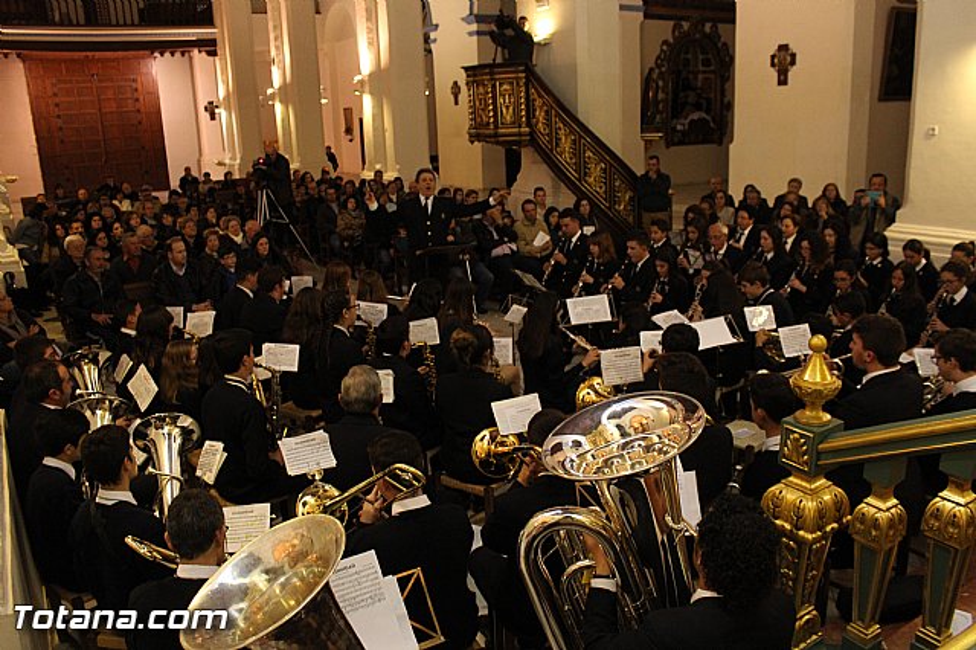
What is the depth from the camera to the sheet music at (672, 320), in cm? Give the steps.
Opposite edges: (651, 318), (689, 321)
True size across the view ≈ 28.2 cm
Size in pixels = √((689 − 651)² + (321 − 318)²) = 38 px
Focal length ≈ 840 px
Distance from the camera = focal length × true size / size in pixels = 840 × 28.2 / 38 = 623.4 cm
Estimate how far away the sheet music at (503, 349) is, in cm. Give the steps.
Opposite edges: (503, 336), (503, 365)
True size across the view ≈ 19.8 cm
Size in pixels = 365 − 336 = 29 px
Distance from the camera = focal length × true size / size in pixels = 840 × 19.8 / 29 = 573.5 cm
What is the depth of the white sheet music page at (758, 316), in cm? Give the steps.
Opposite edges: (745, 317), (775, 317)
True size across the view ≈ 21.9 cm
Size in pixels = 775 − 745 = 30 px
Distance from the camera = focal length × true size / size in pixels = 840 × 21.9 / 30 = 613.2 cm
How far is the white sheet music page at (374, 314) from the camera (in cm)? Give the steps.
Opposite edges: (357, 313), (388, 313)
True size across the view ≈ 24.2 cm
Size in pixels = 388 − 357 = 31 px
Distance from the camera = focal length × true size / size in pixels = 840 × 24.2 / 31 = 655.7 cm
